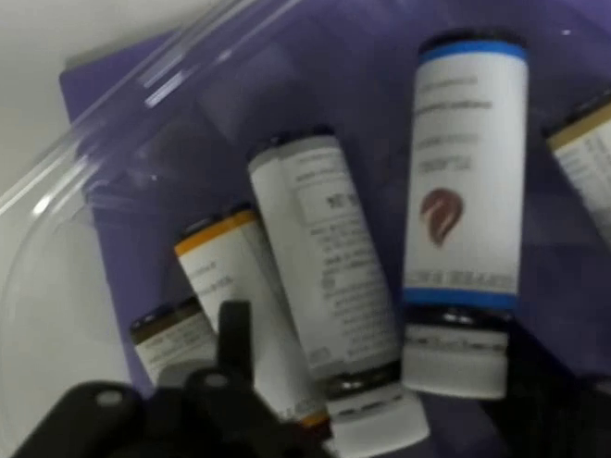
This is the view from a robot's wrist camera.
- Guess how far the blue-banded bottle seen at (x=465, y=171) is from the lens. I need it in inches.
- around 5.9 inches
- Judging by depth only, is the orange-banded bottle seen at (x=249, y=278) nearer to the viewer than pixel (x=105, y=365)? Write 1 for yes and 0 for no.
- 1
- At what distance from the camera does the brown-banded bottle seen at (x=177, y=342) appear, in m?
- around 0.171 meters
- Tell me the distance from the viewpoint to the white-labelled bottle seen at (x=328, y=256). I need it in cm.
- around 15.8 centimeters
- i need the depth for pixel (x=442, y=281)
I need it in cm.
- around 14.9 centimeters
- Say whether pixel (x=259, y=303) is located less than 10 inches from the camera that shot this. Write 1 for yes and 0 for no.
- 1
